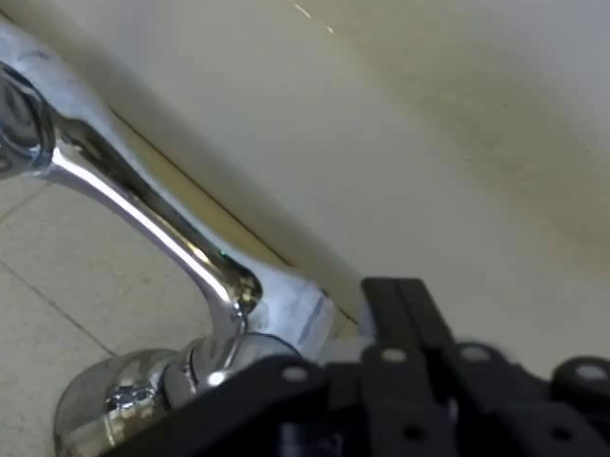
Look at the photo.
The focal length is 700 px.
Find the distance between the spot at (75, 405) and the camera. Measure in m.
0.250 metres
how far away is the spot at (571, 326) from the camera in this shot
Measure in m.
0.466 metres
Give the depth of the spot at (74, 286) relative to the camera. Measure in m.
0.296 metres
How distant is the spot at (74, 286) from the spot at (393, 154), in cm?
23.9 centimetres
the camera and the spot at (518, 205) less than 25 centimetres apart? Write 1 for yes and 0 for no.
0
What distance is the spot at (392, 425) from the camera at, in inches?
3.9 inches
